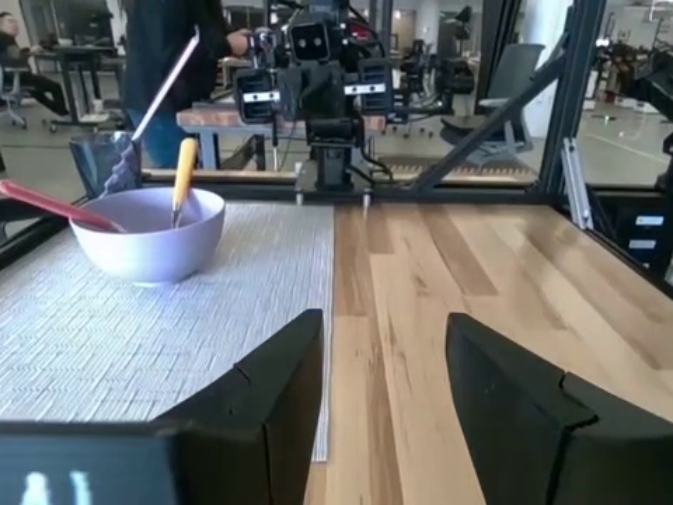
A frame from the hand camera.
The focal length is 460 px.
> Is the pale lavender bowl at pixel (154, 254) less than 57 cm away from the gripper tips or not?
Yes.
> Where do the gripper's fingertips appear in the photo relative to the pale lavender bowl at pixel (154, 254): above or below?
Below.
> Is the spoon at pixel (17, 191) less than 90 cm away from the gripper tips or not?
Yes.
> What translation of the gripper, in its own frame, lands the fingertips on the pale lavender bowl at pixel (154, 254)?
Left 19.8 cm, down 8.7 cm and forward 30.6 cm.
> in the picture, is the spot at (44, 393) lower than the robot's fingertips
Yes.
